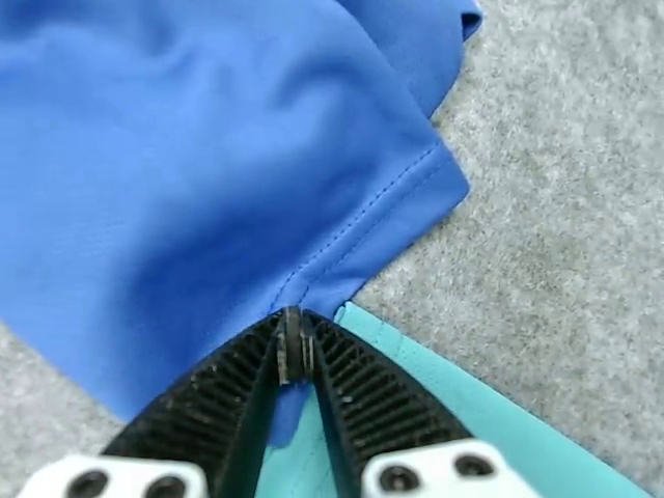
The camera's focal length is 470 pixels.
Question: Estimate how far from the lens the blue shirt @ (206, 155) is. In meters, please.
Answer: 0.113 m, roughly.

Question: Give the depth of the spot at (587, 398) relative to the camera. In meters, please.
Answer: Roughly 0.154 m.

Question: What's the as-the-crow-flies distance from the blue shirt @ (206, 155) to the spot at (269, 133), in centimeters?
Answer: Straight line: 1.6 cm.

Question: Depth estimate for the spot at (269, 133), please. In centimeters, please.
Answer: Maybe 11.8 cm.

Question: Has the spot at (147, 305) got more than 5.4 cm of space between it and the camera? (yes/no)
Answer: Yes

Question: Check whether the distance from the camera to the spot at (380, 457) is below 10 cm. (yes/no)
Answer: Yes

